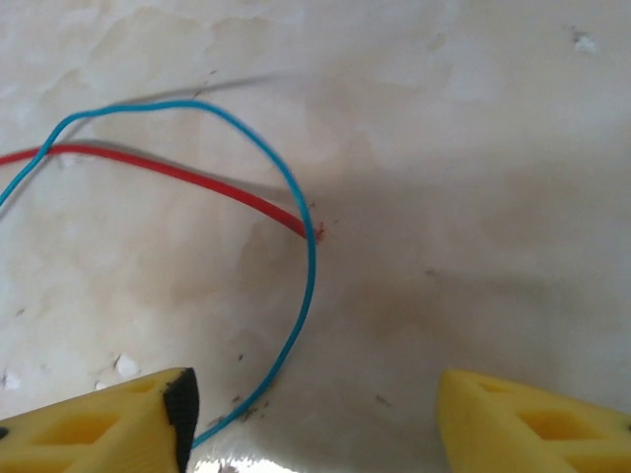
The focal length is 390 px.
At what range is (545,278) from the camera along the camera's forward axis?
0.288 ft

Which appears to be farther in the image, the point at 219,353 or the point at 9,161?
the point at 9,161

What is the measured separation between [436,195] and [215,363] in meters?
0.075

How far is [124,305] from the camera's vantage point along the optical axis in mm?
119

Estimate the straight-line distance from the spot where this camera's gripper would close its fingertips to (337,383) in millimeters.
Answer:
8

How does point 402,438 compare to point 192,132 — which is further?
point 192,132

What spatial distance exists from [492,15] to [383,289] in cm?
7.3

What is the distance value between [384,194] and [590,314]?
5.4cm

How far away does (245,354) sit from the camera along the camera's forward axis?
0.107 m

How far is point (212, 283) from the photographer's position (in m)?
0.111

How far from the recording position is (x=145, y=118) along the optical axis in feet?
0.402

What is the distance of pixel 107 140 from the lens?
0.126m

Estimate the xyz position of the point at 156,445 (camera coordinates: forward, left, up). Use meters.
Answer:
(0.072, 0.030, -0.038)

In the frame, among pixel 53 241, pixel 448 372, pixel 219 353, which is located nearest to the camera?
pixel 448 372

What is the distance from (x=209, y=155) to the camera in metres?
0.115

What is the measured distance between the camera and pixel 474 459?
75mm

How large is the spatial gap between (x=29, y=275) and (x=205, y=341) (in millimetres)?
72

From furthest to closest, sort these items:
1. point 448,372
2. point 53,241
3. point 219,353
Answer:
point 53,241
point 219,353
point 448,372

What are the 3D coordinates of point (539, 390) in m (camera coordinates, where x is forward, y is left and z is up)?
(0.076, -0.045, -0.030)

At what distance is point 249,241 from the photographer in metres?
0.109

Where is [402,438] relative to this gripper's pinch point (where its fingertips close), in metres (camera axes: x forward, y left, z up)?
(0.001, -0.021, -0.013)

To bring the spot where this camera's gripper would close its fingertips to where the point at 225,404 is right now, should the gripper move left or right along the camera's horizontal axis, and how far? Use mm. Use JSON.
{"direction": "left", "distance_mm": 26}

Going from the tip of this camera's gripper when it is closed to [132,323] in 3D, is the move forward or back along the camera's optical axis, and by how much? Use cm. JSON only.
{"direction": "forward", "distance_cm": 2.5}

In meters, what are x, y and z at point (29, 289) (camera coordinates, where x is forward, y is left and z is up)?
(0.131, 0.098, -0.017)

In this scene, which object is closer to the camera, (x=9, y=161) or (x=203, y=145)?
(x=203, y=145)

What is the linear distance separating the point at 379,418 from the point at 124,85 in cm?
12.7

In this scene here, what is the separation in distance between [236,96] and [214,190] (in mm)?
29
